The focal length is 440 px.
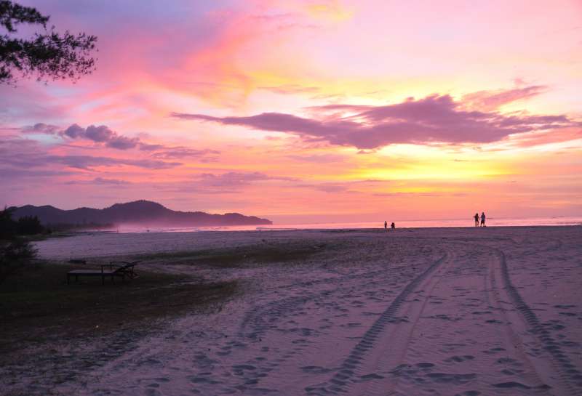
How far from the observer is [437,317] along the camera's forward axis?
31.1 ft

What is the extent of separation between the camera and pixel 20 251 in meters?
15.0

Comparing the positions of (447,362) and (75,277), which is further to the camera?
(75,277)

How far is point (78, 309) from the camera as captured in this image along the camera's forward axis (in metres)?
12.9

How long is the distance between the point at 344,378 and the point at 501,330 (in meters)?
3.68

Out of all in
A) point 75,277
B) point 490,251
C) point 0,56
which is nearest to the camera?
point 0,56

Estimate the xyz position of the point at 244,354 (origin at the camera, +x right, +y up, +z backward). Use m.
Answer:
(-0.81, -2.74, -7.70)

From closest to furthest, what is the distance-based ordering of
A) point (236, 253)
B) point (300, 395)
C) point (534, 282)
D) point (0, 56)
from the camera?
point (300, 395), point (0, 56), point (534, 282), point (236, 253)

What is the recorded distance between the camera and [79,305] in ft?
44.1

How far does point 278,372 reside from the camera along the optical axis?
265 inches

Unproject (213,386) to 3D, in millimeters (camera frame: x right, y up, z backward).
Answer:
(-1096, -2665, -6238)

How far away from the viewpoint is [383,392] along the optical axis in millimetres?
5730

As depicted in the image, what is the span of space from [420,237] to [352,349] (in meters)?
33.6

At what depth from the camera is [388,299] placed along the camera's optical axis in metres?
11.6

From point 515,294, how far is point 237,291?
8.41 metres

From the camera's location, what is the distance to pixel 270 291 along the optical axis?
570 inches

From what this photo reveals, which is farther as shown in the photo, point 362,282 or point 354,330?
point 362,282

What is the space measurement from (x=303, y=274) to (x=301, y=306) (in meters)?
7.06

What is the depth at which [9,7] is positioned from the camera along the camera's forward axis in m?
10.7

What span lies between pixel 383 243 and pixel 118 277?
20.3 metres

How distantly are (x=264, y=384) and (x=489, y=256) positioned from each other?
704 inches

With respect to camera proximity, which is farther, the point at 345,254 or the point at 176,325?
the point at 345,254

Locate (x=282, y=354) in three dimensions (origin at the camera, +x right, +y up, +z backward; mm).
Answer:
(-145, -2706, -7633)
